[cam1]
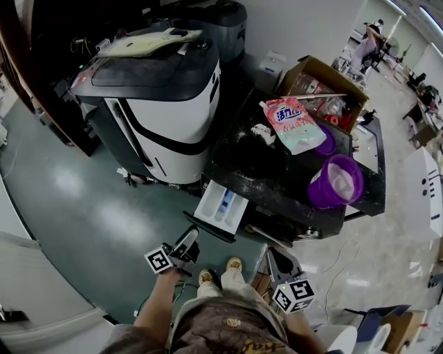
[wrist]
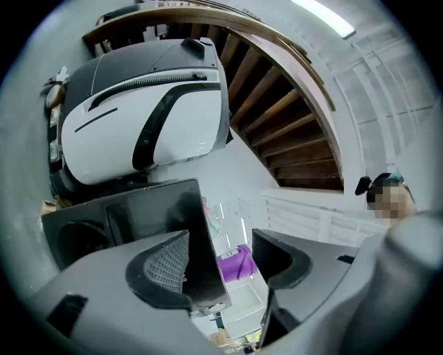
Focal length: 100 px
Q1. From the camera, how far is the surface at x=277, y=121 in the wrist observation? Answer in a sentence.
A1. That's 110.9 centimeters.

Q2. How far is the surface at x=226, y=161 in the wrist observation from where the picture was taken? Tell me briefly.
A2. 167.3 centimeters.

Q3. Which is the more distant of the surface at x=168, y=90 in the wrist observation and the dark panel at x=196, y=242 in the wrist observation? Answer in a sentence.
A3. The farther one is the surface at x=168, y=90 in the wrist observation.

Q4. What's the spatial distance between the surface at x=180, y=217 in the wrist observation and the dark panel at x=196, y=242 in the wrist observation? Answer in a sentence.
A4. The distance is about 8.0 centimeters.

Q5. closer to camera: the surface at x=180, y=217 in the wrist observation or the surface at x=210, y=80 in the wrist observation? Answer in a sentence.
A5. The surface at x=180, y=217 in the wrist observation sits closer.

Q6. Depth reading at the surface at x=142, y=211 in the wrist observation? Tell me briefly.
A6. 21.1 centimeters from the camera.

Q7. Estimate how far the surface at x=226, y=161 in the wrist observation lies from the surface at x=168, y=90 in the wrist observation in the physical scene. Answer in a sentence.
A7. They're about 140.0 centimeters apart.

